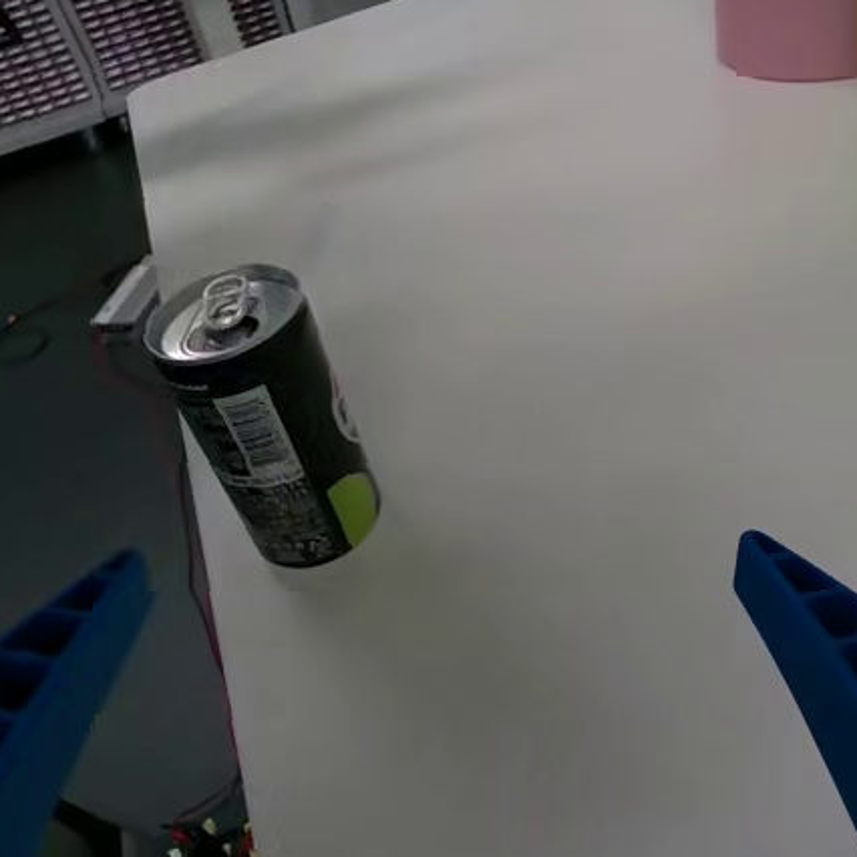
> How far back from the lens is the can?
[A] 23.8 cm [B] 52.4 cm
[A] 23.8 cm
> Tell me if the can is wider than 6 cm.
[A] No [B] Yes
[A] No
> From the image, estimate how long the can really is.
[A] 5.5 cm [B] 1.3 cm [C] 11.1 cm [D] 2.7 cm
[C] 11.1 cm
